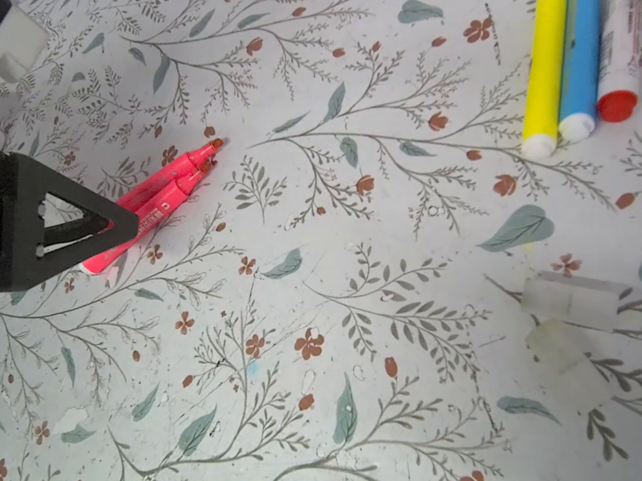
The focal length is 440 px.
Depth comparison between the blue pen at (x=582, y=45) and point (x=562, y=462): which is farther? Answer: The blue pen at (x=582, y=45), by depth.
